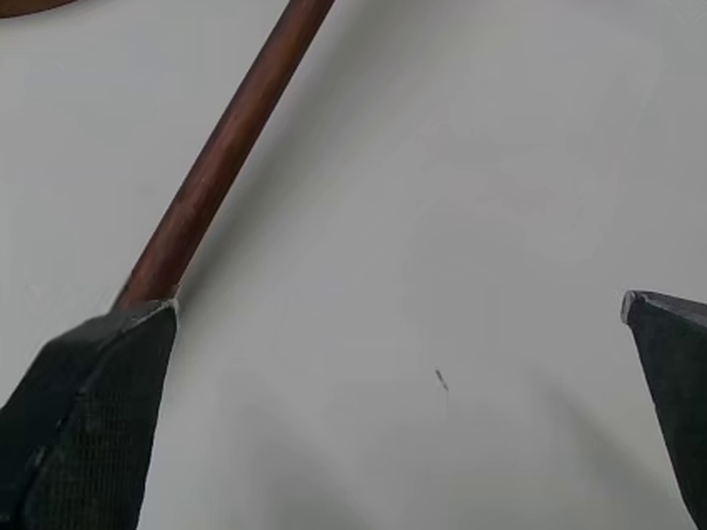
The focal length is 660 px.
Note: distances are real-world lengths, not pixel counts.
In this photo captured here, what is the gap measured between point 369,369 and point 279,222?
50 mm

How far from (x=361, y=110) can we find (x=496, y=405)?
0.103m

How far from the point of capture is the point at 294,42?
18.2 cm

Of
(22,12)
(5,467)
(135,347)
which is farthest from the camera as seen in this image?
(22,12)

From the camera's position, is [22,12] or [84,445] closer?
[84,445]

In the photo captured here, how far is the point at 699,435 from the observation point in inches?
3.29

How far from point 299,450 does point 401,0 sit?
0.166 meters

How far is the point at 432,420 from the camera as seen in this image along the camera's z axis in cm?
16.1

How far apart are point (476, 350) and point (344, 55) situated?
0.112 meters

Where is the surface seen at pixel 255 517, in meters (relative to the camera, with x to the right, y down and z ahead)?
(-0.021, 0.055, 0.143)

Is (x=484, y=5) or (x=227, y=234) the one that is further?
(x=484, y=5)

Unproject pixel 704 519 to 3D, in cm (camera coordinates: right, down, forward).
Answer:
(4.4, 3.2, 8.3)

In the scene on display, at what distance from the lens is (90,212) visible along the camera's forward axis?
18.3cm

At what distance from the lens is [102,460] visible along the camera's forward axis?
0.071 metres

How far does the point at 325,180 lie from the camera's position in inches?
7.73

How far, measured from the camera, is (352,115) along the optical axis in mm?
210

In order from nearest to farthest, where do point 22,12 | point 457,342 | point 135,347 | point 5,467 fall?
point 5,467 → point 135,347 → point 457,342 → point 22,12

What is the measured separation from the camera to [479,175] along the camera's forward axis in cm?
20.4

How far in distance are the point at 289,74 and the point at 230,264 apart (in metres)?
0.055

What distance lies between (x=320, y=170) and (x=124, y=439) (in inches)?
5.17

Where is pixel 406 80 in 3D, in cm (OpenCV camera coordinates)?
(1.8, -6.2, 22.0)

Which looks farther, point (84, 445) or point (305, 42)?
point (305, 42)

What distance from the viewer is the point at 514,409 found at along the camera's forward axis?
0.161 meters
